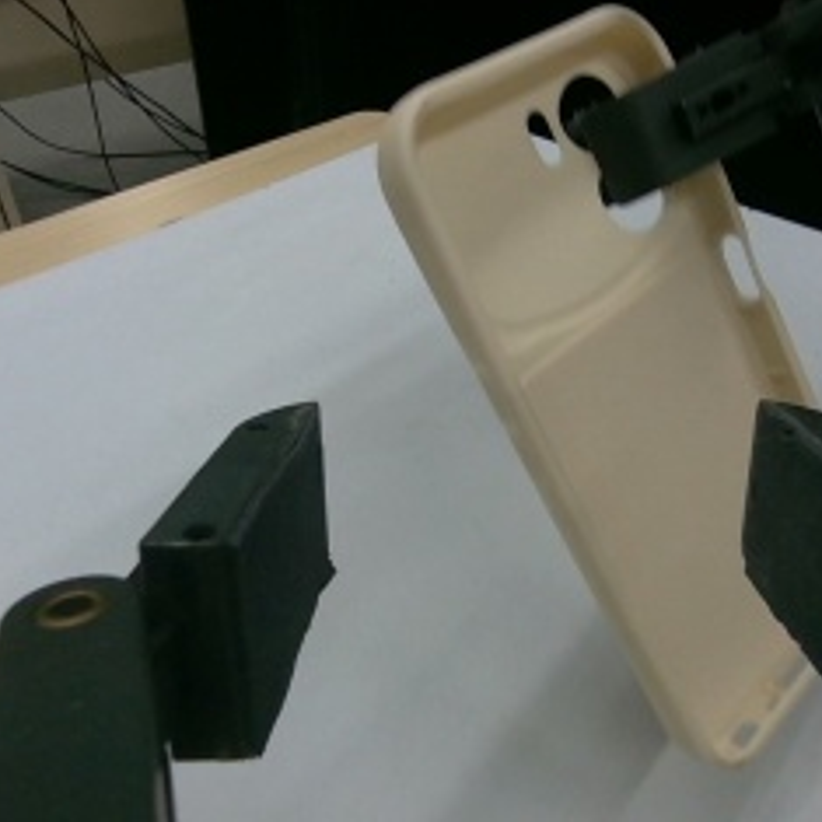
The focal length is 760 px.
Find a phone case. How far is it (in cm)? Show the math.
Pixel: (606, 306)
Opposite edges: (493, 52), (790, 705)
Span in the image = sqrt((790 - 493)^2 + (705 - 52)^2) = 717 px
Physical span: about 18.3 cm
Distance = focal length * physical span / span in the image = 760 * 18.3 / 717 = 19.4 cm
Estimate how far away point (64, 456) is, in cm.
29.7
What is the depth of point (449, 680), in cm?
23.6
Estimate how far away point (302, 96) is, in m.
1.415
